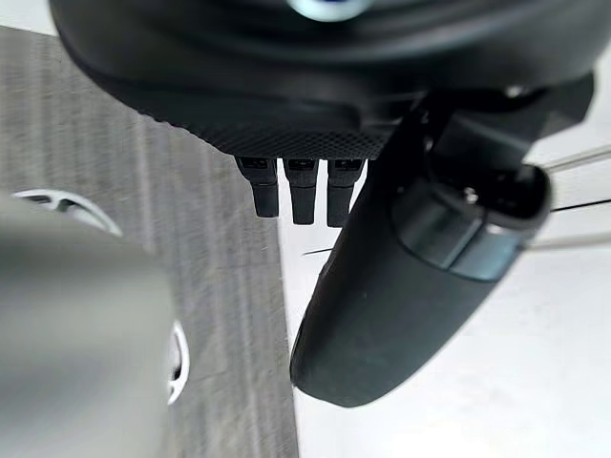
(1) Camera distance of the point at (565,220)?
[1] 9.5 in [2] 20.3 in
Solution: 1
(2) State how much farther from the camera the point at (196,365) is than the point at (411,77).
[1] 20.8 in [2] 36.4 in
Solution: 1
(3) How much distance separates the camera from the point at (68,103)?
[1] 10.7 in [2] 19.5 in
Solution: 2
